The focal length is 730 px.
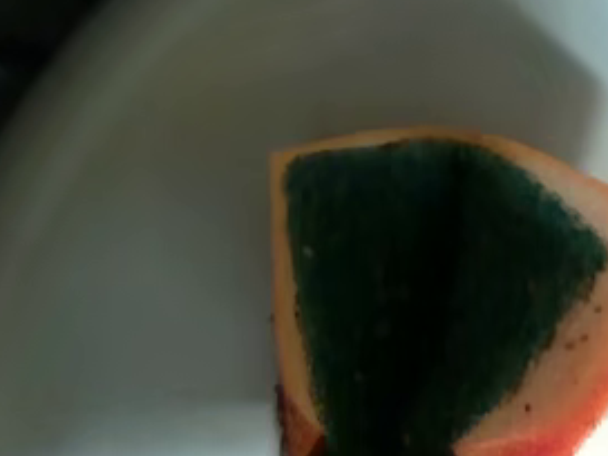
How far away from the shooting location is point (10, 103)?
0.324 feet

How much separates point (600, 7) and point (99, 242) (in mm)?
79

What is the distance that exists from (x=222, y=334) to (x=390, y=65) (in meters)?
0.045

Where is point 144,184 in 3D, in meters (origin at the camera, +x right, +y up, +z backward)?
(-0.021, 0.006, -0.101)

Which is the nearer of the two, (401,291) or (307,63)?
(401,291)

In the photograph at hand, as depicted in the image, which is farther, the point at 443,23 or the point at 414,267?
the point at 443,23

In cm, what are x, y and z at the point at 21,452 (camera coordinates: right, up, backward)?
(-3.9, -3.1, -10.6)

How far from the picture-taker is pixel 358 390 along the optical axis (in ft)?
0.259

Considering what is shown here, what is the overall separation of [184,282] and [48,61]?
34 millimetres

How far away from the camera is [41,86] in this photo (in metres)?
0.099

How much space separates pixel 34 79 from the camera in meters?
0.098

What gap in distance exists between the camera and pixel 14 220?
3.97 inches

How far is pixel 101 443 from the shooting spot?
0.351 feet

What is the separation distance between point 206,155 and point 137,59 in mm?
15

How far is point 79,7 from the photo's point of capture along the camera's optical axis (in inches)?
3.84

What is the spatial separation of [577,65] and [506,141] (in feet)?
0.053

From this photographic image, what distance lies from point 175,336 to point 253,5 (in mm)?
47

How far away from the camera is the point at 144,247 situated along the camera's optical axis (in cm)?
10.2

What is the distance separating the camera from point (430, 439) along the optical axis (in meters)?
0.079

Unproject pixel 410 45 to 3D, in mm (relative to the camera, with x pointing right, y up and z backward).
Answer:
(15, 26, -102)

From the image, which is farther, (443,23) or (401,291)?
(443,23)
